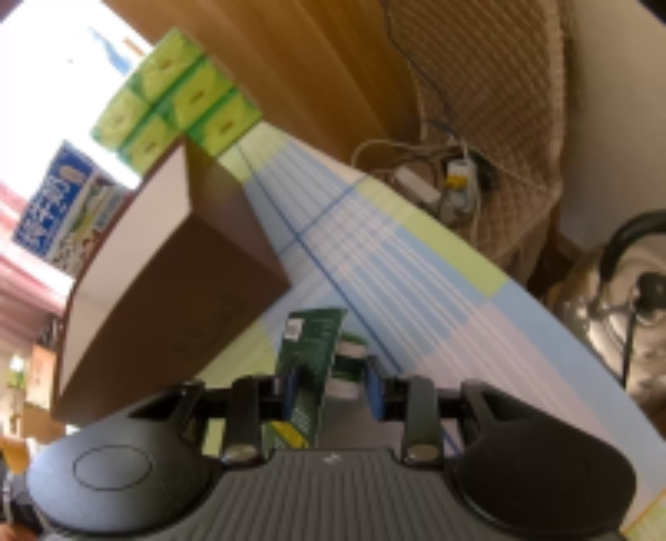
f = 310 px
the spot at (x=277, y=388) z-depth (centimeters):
10.0
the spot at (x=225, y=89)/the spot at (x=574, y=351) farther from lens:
spot at (x=225, y=89)
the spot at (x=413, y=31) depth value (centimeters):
48.6
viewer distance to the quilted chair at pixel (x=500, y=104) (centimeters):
48.0
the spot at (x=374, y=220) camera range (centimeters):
26.8
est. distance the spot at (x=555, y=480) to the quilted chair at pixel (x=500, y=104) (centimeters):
66.8
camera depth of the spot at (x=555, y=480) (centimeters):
4.0
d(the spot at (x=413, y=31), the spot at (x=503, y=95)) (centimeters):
24.2
